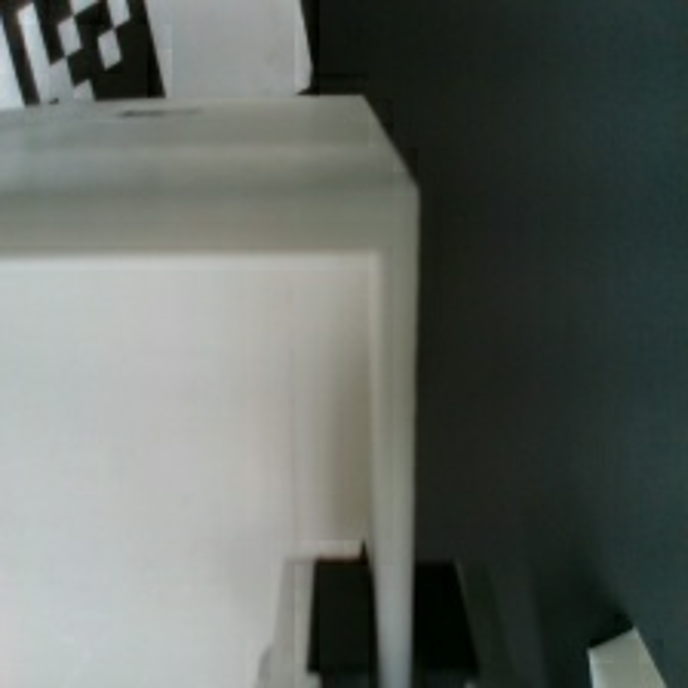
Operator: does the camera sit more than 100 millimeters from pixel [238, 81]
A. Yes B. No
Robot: A
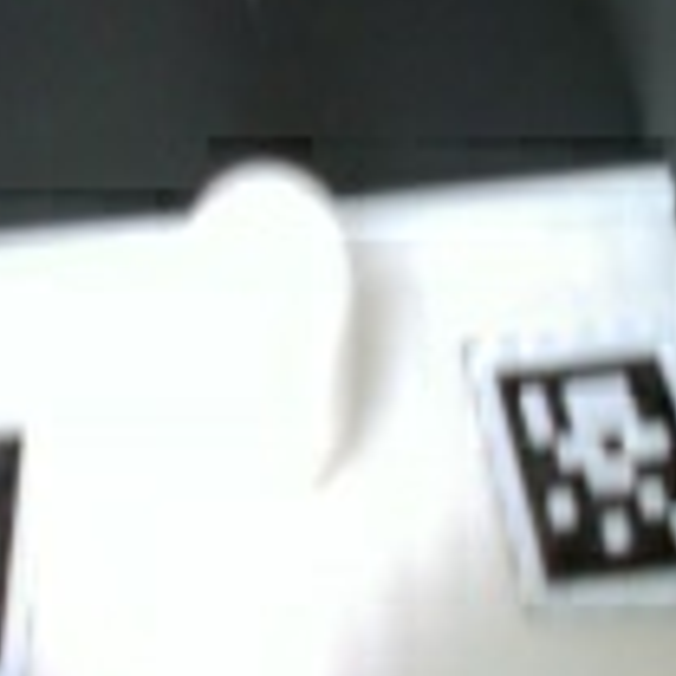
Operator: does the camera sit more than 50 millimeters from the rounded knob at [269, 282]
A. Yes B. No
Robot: A
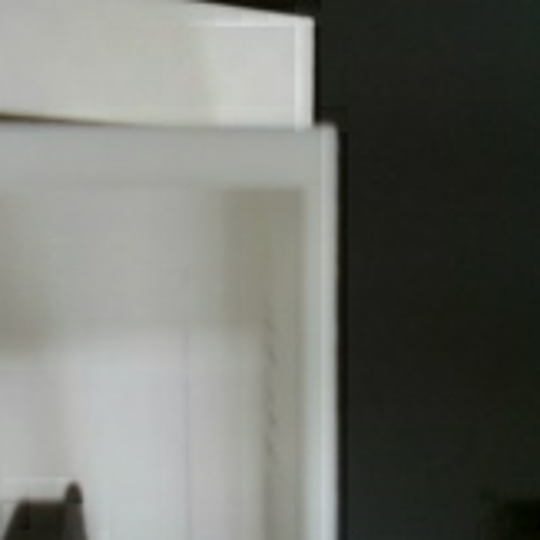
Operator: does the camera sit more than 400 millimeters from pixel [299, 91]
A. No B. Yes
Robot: A
